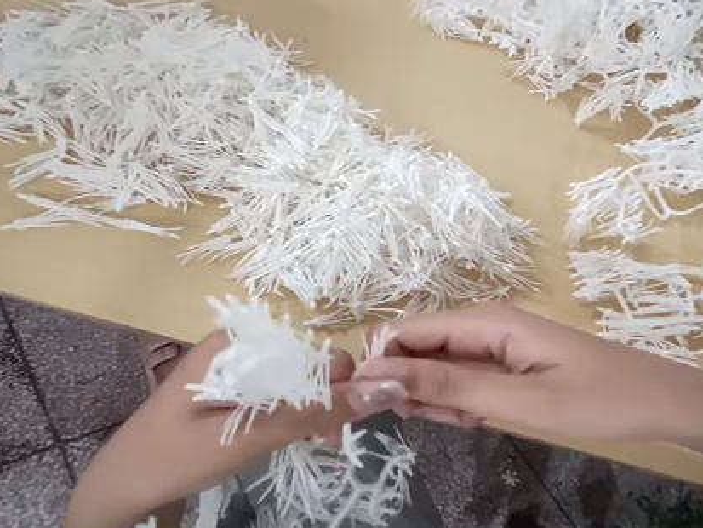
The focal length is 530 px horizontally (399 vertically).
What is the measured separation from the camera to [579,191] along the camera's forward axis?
0.970ft

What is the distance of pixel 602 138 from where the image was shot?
1.148ft

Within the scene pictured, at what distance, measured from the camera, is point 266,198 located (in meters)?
0.262

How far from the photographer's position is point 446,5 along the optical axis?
361mm

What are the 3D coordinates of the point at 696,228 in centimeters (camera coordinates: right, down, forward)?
(22.4, -3.0, 33.4)

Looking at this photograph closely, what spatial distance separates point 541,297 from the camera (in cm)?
28.7

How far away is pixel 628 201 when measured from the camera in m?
0.303

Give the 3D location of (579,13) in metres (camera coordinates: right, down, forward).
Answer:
(0.148, -0.214, 0.337)

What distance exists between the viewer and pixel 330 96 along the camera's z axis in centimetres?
28.0

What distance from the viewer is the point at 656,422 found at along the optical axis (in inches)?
6.29

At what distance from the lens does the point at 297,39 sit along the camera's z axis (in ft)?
1.147

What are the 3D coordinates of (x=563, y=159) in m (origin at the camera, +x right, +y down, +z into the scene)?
(0.136, -0.088, 0.333)
